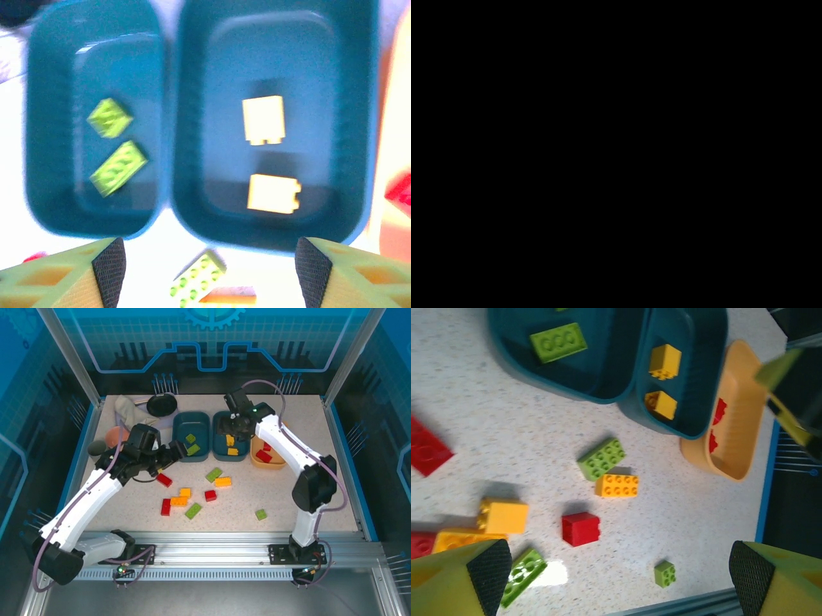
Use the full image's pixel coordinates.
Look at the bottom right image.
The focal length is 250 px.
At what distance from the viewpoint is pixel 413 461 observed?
8.38 inches

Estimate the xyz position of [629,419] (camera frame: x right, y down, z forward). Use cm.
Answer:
(2.0, -6.4, 38.3)

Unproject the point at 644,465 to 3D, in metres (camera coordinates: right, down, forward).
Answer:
(0.045, 0.005, 0.407)

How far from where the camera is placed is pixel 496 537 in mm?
258

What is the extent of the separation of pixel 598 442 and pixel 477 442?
152 millimetres

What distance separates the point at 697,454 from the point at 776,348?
0.491 m

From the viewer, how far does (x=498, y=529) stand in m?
0.250

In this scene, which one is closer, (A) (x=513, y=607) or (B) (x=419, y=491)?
(B) (x=419, y=491)

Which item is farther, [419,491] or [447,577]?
[419,491]

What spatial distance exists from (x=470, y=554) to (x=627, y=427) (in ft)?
1.058

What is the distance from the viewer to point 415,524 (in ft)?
0.770

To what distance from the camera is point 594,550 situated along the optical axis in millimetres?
360

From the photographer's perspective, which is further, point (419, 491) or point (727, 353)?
point (727, 353)

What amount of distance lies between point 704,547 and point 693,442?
244 millimetres

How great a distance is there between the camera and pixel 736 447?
0.518 metres

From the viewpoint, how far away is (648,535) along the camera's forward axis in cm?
42.3

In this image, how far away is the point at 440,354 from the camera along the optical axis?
23.8 cm
